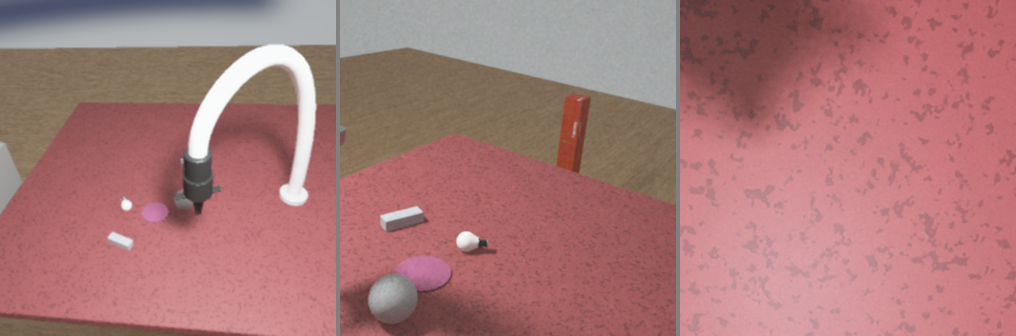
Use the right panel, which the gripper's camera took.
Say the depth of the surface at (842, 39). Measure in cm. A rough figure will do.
About 24 centimeters.
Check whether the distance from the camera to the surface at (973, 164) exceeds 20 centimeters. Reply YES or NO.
YES.
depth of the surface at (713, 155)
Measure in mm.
About 234 millimeters.
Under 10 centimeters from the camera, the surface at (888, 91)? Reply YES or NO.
NO.
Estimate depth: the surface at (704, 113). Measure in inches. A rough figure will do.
About 9 inches.
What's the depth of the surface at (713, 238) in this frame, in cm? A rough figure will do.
About 24 centimeters.
